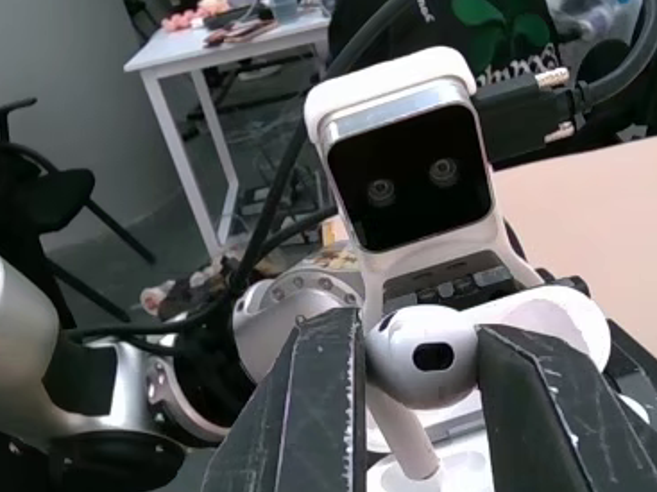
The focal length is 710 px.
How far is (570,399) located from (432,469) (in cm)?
7.5

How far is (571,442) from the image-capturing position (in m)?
0.065

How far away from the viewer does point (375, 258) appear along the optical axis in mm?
195

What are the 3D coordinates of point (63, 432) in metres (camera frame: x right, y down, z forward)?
(-0.122, 0.086, 0.328)

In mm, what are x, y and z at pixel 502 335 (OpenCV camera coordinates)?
(23, 12, 92)

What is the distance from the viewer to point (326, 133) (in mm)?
178

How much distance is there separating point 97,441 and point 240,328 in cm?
8.8

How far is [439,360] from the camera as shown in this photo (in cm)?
9.9

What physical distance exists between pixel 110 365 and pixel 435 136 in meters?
0.226

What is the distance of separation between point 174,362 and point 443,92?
0.214 meters

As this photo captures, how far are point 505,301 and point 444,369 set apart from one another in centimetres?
8.6

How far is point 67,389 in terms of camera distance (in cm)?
32.7

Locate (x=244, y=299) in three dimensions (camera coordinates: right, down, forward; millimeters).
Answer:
(-37, 24, 318)

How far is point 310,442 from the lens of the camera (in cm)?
6.5

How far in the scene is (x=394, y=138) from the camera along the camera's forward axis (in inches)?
6.88

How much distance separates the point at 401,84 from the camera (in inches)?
7.00

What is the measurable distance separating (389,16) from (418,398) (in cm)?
17.5

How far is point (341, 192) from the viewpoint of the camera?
0.598ft
